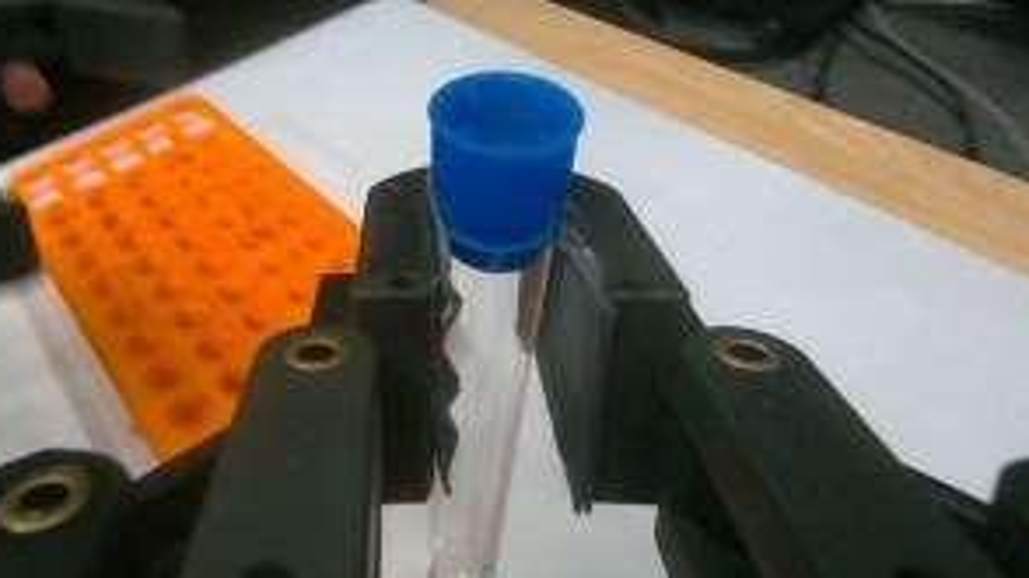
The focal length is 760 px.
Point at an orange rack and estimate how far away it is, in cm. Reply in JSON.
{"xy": [194, 239], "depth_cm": 36.1}
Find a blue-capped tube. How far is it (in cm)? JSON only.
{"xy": [502, 117], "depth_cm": 7.3}
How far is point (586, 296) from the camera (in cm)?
7.8
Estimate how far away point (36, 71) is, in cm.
23.1
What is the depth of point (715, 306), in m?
0.352
